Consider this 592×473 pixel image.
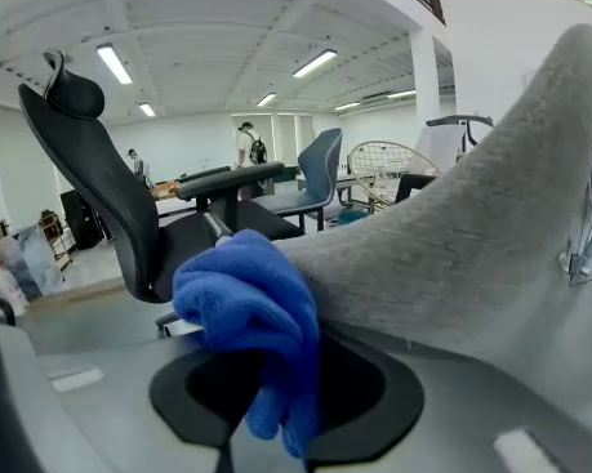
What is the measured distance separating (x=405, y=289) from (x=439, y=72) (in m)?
5.354

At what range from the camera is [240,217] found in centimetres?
74.1

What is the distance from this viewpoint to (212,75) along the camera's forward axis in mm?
3007

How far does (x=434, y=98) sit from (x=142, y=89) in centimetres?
519.6

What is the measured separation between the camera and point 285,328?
7.5cm

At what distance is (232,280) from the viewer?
0.242 feet

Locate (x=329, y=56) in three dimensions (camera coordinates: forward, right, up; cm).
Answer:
(228.3, 52.9, 275.6)

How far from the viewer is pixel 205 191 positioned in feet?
1.125

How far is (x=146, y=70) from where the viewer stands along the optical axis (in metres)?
2.067

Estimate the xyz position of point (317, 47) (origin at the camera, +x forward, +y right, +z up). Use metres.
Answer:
(2.416, 0.382, 3.145)

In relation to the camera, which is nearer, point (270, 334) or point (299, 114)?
point (270, 334)

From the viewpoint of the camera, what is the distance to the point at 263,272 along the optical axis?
0.259ft

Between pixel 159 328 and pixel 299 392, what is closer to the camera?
pixel 299 392

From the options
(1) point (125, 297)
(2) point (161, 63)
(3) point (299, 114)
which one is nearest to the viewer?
(1) point (125, 297)

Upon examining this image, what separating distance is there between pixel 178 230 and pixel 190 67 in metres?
3.776

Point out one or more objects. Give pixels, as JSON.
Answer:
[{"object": "grey shell", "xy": [455, 235]}]

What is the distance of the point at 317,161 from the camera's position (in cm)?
101.2

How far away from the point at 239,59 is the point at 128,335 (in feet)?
13.511
